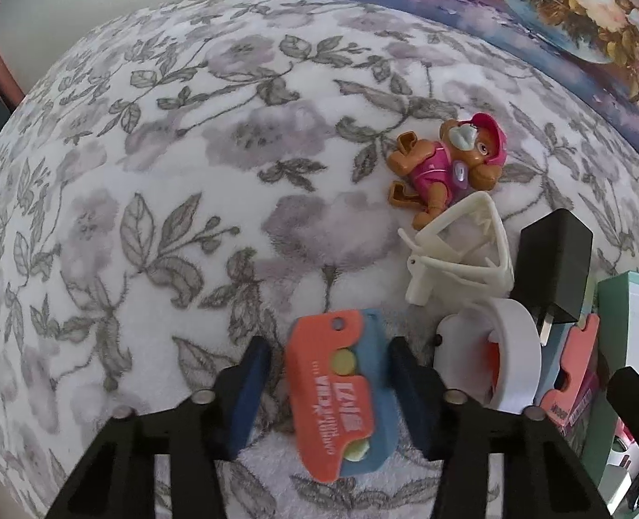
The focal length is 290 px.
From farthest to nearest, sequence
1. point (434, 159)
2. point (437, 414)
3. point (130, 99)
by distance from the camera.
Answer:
1. point (130, 99)
2. point (434, 159)
3. point (437, 414)

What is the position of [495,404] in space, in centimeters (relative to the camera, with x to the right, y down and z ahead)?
(6.2, 5.1, 7.7)

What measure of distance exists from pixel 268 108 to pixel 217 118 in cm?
3.5

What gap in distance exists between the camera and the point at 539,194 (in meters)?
0.149

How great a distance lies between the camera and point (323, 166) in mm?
153

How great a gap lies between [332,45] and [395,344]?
23.8 cm

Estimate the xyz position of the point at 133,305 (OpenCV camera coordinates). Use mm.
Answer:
(-101, 24, 128)

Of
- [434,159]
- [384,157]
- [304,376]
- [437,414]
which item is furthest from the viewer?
[384,157]

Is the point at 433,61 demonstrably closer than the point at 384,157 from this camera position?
No

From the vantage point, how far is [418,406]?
7.2 centimetres

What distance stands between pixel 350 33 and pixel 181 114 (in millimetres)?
169

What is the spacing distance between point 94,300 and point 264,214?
0.382ft

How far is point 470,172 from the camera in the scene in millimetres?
131

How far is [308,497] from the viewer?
10.0 cm

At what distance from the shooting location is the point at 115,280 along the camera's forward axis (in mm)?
132

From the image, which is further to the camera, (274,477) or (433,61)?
(433,61)

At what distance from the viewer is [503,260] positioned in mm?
81

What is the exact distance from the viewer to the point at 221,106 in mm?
170

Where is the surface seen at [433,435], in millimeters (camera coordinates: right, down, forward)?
(31, 47, 61)

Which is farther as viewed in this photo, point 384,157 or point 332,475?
point 384,157

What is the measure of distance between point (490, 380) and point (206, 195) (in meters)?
0.175

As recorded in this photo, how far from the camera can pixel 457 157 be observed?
129 millimetres

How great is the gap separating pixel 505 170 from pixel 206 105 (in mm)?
211
